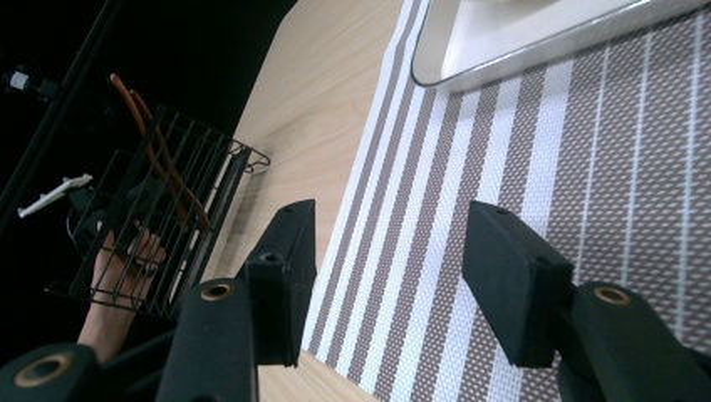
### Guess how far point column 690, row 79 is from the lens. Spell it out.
four inches

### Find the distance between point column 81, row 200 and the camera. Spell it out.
nineteen inches

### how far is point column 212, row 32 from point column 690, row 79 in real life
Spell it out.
fifty-three inches

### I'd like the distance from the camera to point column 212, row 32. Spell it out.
forty-seven inches

